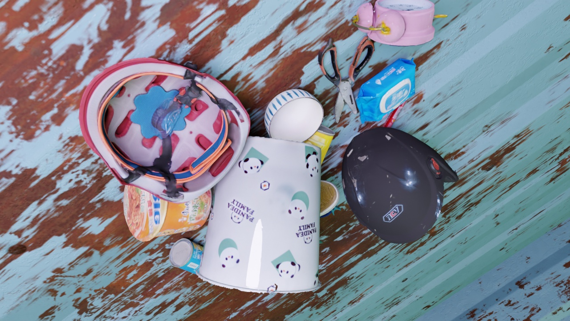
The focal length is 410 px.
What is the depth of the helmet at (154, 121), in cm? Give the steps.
Edges: (80, 129), (250, 129)
True span ~ 26.8 cm
Apparent span = 250 - 80 = 170 px
Depth = focal length * true span / apparent span = 410 * 26.8 / 170 = 64.6 cm
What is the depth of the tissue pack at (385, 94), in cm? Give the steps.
Edges: (357, 108), (415, 66)
True span ~ 15.4 cm
Apparent span = sqrt((415 - 357)**2 + (108 - 66)**2) = 72 px
Depth = focal length * true span / apparent span = 410 * 15.4 / 72 = 87.7 cm
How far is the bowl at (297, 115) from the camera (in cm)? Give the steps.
Edges: (264, 115), (323, 115)
True span ~ 11.6 cm
Apparent span = 323 - 264 = 59 px
Depth = focal length * true span / apparent span = 410 * 11.6 / 59 = 80.6 cm
